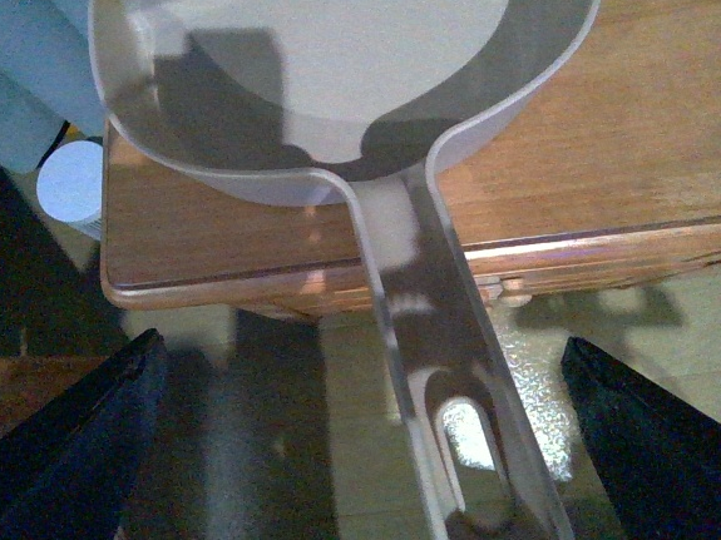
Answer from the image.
What move do the gripper fingers need, in their own frame, to reach the dustpan handle at (x=443, y=351)? Use cm.
=> 2.6 cm to the right, 2.7 cm down, 3.0 cm forward
